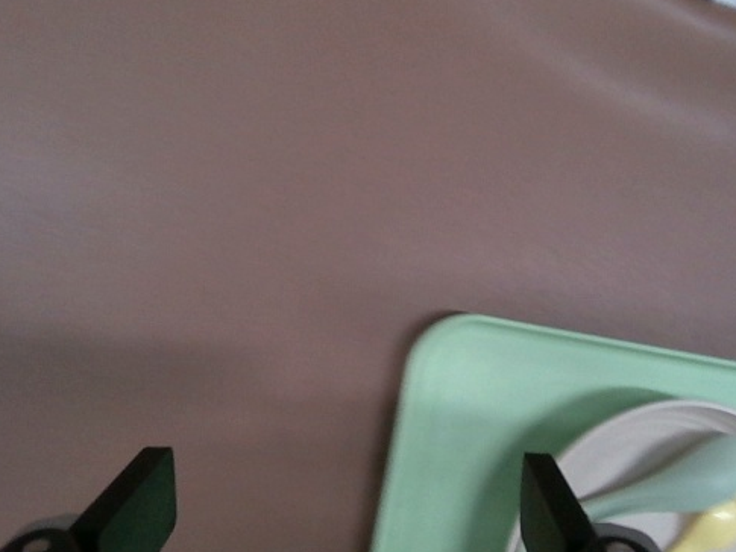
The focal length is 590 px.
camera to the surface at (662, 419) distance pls Looks like 12.7 in.
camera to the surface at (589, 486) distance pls Looks like 12.8 in.
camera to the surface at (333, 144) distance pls Looks like 12.0 in.
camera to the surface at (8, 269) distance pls Looks like 11.2 in.
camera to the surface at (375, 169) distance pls Looks like 12.2 in.
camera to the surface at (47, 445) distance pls Looks like 11.4 in.
